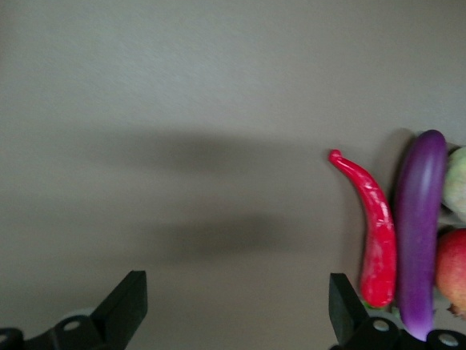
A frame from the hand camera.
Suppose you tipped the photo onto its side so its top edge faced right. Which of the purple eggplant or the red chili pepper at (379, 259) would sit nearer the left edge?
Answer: The red chili pepper
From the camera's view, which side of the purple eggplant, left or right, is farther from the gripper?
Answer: Right
